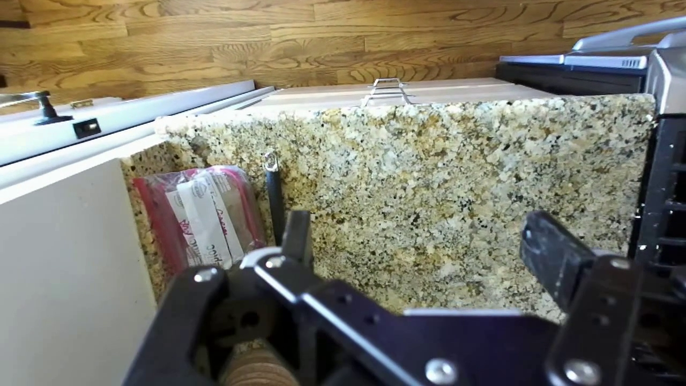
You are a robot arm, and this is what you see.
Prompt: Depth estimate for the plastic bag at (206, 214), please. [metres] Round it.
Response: 0.59 metres

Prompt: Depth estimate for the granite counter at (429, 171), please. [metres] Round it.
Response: 0.62 metres

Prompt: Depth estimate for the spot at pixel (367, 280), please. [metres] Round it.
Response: 0.70 metres

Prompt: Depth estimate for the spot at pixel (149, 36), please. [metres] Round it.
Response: 1.46 metres

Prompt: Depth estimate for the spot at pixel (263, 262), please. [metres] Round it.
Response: 0.12 metres

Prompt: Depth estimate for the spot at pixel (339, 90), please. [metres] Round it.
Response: 1.19 metres

